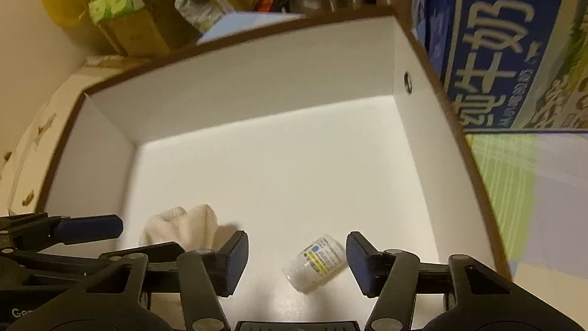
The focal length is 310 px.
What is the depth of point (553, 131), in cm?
24.8
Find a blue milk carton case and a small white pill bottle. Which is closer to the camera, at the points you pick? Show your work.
Blue milk carton case: at (518, 7), depth ≈ 14.7 cm
Small white pill bottle: at (321, 259), depth ≈ 22.5 cm
Comparison: 14.7 < 22.5
Answer: blue milk carton case
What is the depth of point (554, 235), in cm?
20.2
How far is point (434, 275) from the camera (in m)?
0.08
